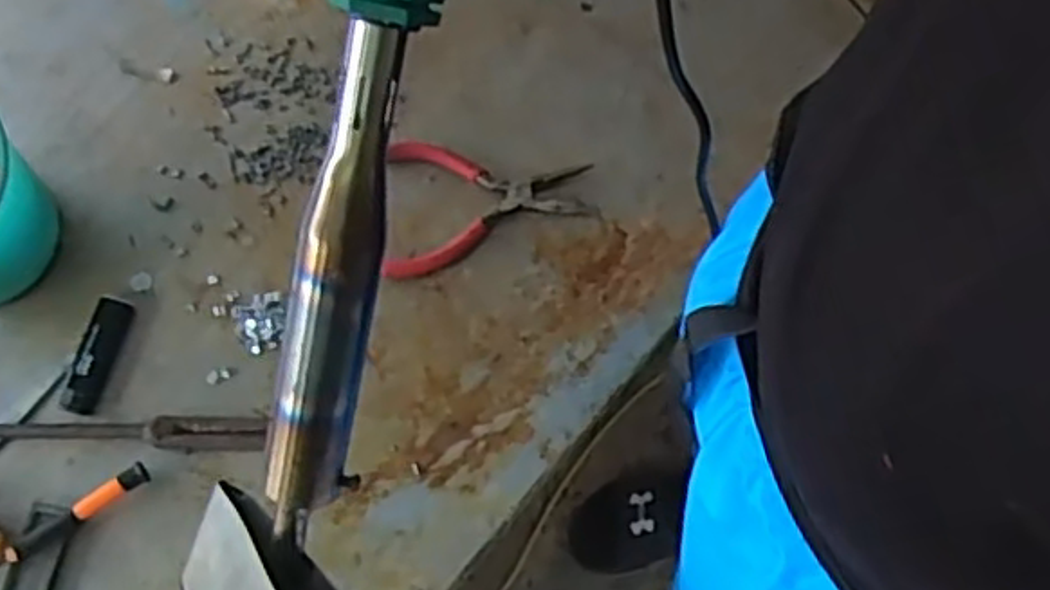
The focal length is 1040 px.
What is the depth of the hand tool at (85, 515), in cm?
65.2
